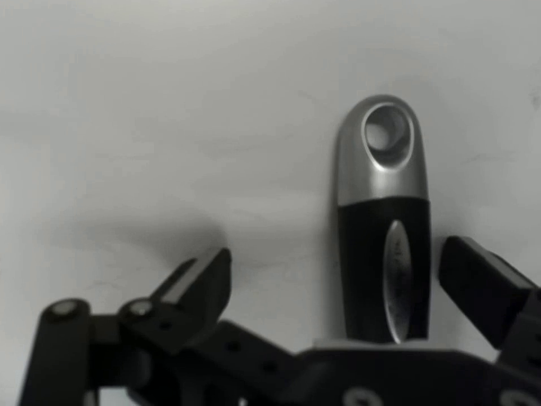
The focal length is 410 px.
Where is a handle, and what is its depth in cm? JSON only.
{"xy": [385, 226], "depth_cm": 12.9}
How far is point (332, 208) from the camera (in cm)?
14.4
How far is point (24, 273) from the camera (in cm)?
13.8
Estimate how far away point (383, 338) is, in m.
0.13
